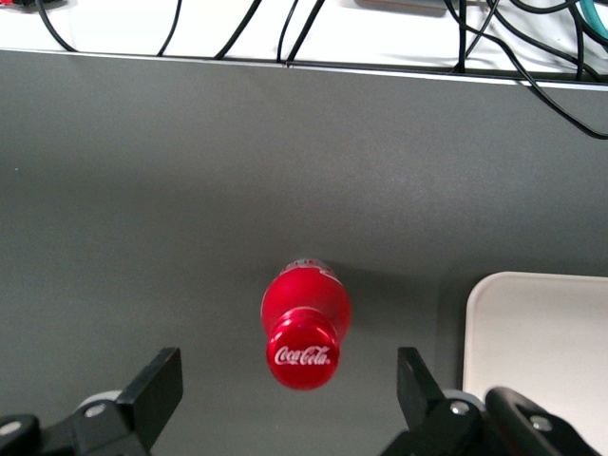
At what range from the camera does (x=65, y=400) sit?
0.310 meters

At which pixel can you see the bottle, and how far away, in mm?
[306,309], 150 mm

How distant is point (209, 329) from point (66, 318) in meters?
0.124

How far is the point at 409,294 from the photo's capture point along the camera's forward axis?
12.48 inches

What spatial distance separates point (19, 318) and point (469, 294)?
38.9 cm

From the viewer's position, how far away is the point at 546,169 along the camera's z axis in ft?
1.059

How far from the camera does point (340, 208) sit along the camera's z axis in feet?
1.049

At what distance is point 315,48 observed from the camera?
1.081 ft

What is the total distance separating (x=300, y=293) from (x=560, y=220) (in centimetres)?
27.1

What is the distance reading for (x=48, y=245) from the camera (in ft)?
1.037

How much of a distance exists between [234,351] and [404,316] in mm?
149

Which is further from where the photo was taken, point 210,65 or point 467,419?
point 210,65

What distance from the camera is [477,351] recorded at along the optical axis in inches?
12.36

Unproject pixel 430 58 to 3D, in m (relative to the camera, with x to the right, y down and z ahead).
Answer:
(0.111, -0.155, 0.330)

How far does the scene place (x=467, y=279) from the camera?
31.8cm

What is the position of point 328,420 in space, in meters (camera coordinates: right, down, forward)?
(0.017, 0.164, 0.311)

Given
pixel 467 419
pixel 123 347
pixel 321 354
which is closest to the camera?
pixel 467 419

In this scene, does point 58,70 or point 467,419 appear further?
point 58,70
